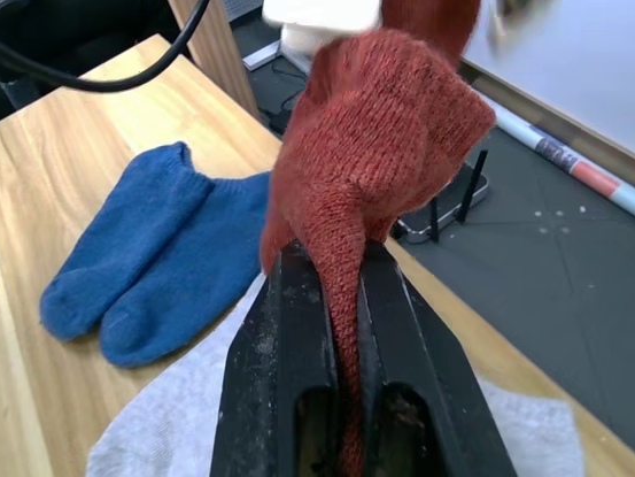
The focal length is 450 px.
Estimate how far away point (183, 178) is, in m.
0.348
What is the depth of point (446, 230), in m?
1.070
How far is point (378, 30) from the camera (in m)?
0.087
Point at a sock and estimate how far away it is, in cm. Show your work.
Location: (157, 192)
Opposite edges: (45, 325), (188, 155)
Span in pixels = √((188 - 45)² + (325 - 155)²) = 222 px
True span ≈ 16.6 cm
Depth = focal length × true span / span in pixels = 450 × 16.6 / 222 = 33.6 cm
